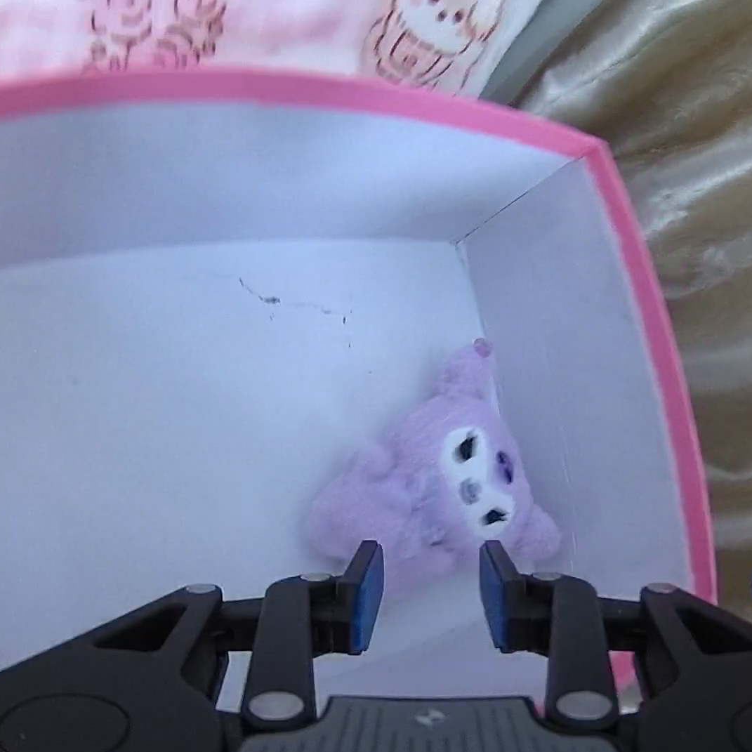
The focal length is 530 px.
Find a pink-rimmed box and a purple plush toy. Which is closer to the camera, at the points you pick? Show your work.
Pink-rimmed box: pixel (352, 90), depth ≈ 14.3 cm
Purple plush toy: pixel (422, 477), depth ≈ 21.5 cm
Comparison: 14.3 < 21.5
Answer: pink-rimmed box
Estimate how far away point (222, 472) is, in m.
0.206
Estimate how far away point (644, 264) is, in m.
0.193
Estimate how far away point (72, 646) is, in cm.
6.3
